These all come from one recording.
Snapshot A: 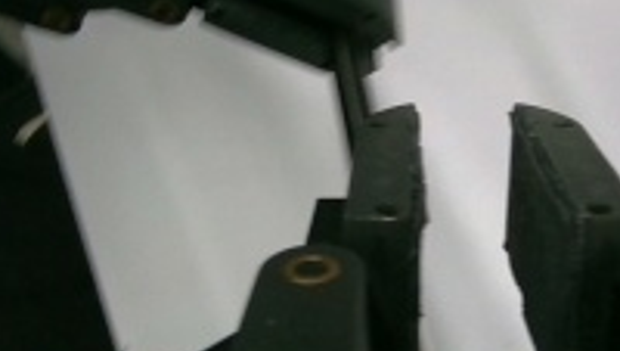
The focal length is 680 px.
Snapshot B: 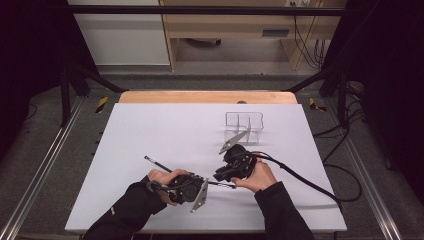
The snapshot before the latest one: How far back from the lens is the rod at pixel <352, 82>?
5.5 in
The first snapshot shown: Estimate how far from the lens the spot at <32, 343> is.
10.5 in
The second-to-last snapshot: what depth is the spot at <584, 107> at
7.6 in
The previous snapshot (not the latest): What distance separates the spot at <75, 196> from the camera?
9.7 in
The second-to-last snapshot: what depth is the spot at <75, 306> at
10.9 in
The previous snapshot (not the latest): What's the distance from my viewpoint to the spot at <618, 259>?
2.7 in
